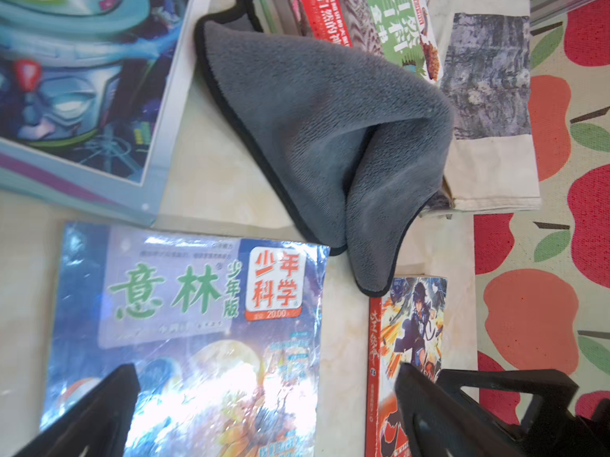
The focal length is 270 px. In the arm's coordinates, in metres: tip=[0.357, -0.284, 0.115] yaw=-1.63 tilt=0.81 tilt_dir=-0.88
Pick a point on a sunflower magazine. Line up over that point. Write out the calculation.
Sunflower magazine: at (187, 319)
Going straight down, the gripper lands at: (175, 314)
Error right in the image ≈ 0.007 m
Error up in the image ≈ -0.005 m
Image right, in the arm's axes = (cos(yaw), sin(yaw)) = (cos(-1.63), sin(-1.63)) = (-0.059, -0.998)
Image up, in the arm's axes = (-sin(yaw), cos(yaw)) = (0.998, -0.059)
Move = error right × image right + error up × image up = 0.007 × (-0.059, -0.998) + (-0.005) × (0.998, -0.059) = (-0.005, -0.007) m
Goal = tip + move = (0.357, -0.284) + (-0.005, -0.007) = (0.352, -0.291) m
Distance to move = √((-0.005)² + (-0.007)²) = 0.009 m
Lined up to begin with (within 0.02 m)? 0.009 < 0.02, so yes
